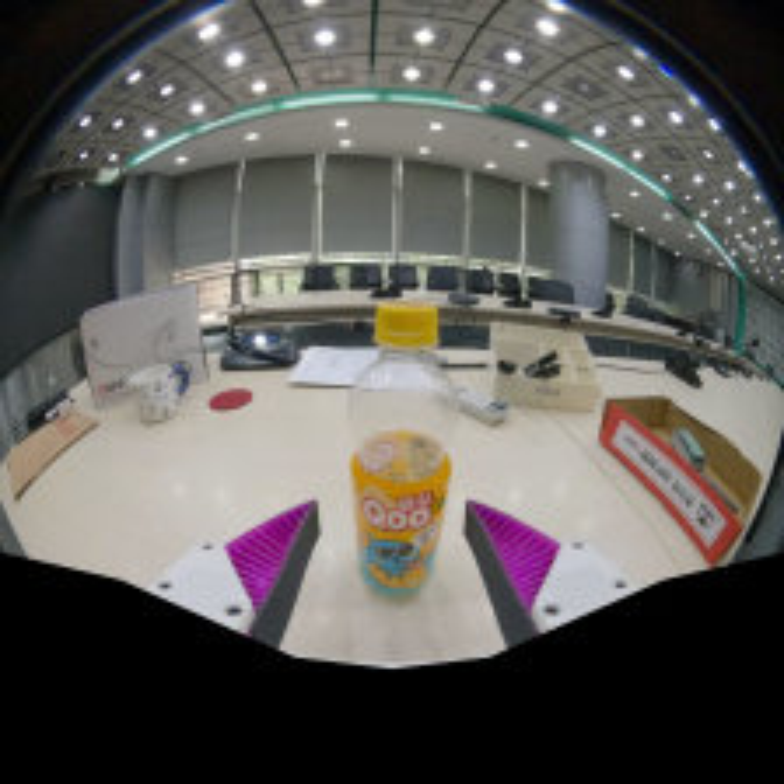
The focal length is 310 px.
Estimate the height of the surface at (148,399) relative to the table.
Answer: roughly 0.050 m
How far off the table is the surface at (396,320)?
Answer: roughly 0.206 m
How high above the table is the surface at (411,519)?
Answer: roughly 0.100 m
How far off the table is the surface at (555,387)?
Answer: roughly 0.043 m
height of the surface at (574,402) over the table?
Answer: roughly 0.016 m
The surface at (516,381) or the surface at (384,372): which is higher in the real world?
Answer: the surface at (384,372)
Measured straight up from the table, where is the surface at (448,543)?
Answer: roughly 0.000 m
